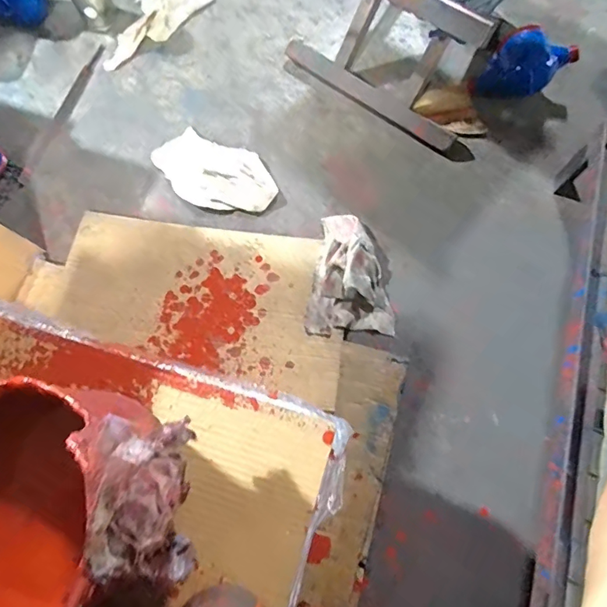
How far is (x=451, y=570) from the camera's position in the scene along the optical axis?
58.6 cm

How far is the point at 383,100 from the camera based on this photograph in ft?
2.481

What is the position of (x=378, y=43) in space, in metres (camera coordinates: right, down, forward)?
(0.136, -0.472, 0.822)

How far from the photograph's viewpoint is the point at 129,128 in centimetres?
80.1

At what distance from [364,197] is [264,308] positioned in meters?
0.246

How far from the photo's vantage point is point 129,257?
0.711 metres

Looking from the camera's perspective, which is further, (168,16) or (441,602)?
(168,16)

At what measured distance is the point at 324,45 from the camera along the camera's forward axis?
2.742 feet

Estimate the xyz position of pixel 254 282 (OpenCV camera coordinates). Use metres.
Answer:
(-0.075, -0.033, 0.699)

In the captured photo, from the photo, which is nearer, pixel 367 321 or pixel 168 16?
pixel 367 321

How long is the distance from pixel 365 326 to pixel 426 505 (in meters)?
0.260

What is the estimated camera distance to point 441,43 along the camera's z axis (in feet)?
2.271

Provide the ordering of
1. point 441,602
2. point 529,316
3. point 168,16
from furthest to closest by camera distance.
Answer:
1. point 168,16
2. point 529,316
3. point 441,602

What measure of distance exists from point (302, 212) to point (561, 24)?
0.599 m

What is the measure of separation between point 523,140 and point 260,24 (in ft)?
1.726

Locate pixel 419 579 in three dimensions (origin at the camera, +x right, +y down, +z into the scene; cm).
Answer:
(15.1, 36.0, 58.8)

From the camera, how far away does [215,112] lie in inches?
31.42

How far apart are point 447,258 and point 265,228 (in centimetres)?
29.3

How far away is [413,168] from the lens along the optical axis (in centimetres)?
74.5

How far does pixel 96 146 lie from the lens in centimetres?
80.2

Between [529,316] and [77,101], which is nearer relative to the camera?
[529,316]

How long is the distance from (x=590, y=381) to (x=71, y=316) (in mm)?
695

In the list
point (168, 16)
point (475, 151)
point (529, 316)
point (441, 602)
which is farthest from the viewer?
point (168, 16)
